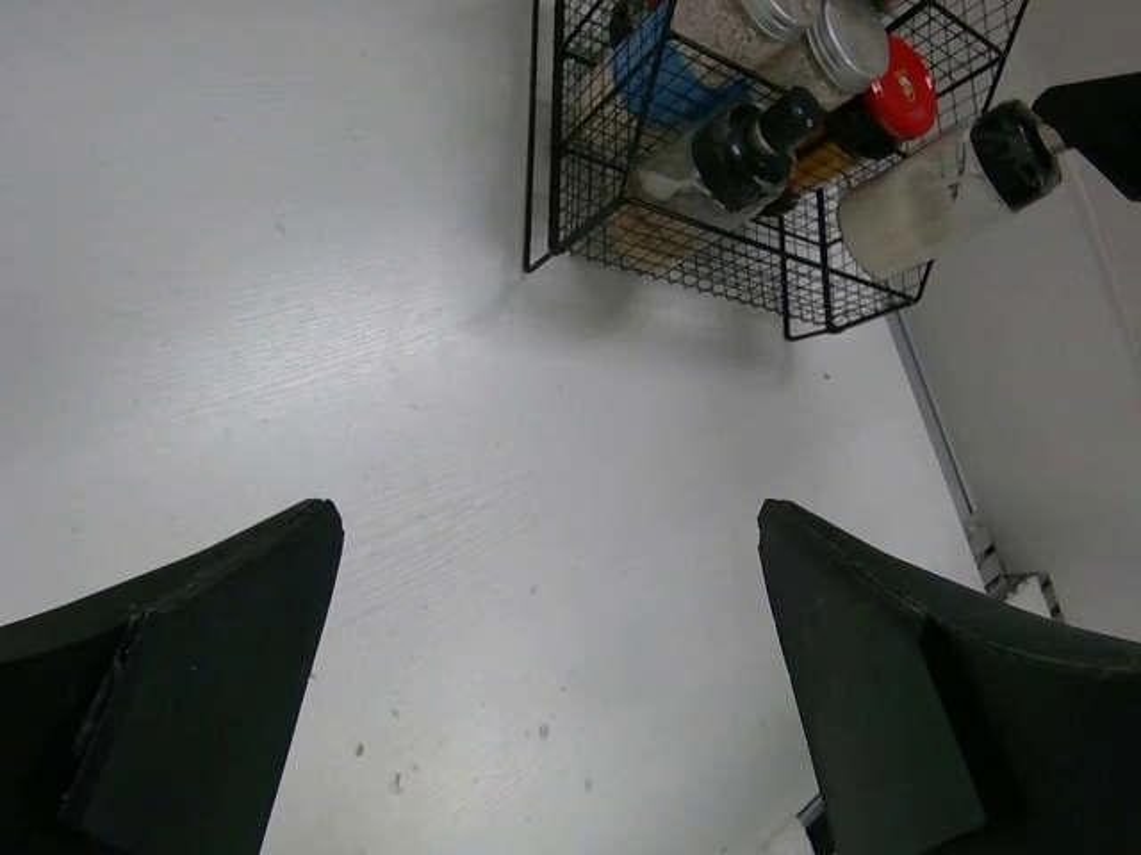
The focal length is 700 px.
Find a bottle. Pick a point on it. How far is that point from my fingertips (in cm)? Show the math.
Where the fingertips would meet: at (547, 513), depth ≈ 14.9 cm
Bottle: at (731, 164), depth ≈ 36.9 cm
Forward = object depth - fingertip depth = 36.9 - 14.9 = 22.0 cm
Right of the fingertips ≈ 8.9 cm
Down from the fingertips ≈ -16.1 cm
Distance = √(forward² + right² + down²) = √(22.0² + 8.9² + (-16.1)²) = 28.7 cm
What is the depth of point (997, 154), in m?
0.374
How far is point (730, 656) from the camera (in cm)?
48.9
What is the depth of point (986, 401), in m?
0.685
